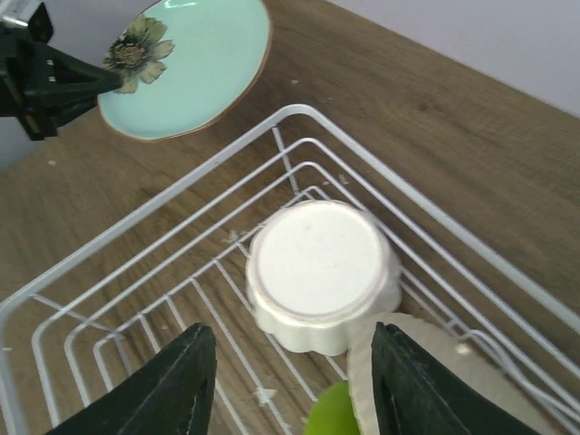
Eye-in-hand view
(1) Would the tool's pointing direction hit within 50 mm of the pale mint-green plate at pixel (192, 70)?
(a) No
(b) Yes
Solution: a
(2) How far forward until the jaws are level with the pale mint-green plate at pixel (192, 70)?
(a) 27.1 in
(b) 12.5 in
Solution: b
